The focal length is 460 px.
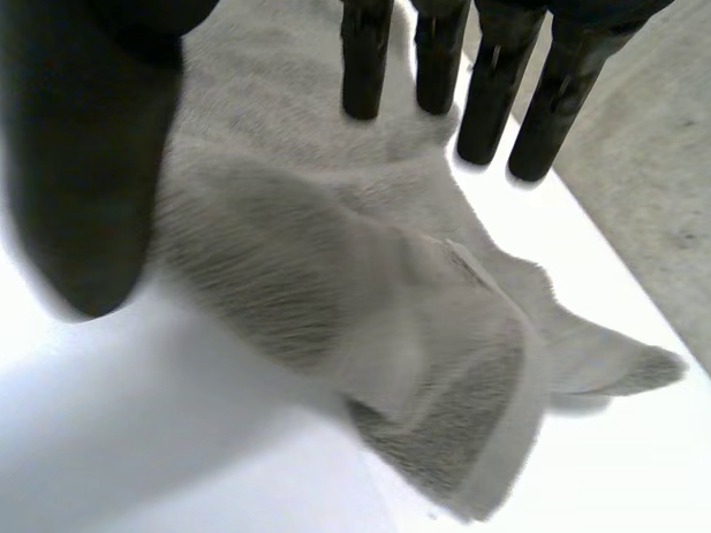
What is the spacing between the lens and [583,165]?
0.617 meters

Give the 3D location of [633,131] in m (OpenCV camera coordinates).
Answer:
(0.354, -0.172, 0.572)

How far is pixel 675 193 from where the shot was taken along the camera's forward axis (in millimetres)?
549

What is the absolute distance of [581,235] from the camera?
0.562 meters

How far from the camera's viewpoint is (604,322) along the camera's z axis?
459 millimetres

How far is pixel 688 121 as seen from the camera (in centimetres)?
53.2

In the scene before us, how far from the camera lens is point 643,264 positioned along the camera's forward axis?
0.580 meters

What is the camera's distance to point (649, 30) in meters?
0.549

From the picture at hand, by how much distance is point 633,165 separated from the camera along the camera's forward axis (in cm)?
57.6

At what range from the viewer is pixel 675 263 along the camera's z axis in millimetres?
557

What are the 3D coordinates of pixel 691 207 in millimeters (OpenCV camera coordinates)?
(403, -71, 540)

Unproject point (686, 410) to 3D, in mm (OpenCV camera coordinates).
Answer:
(321, 140, 440)
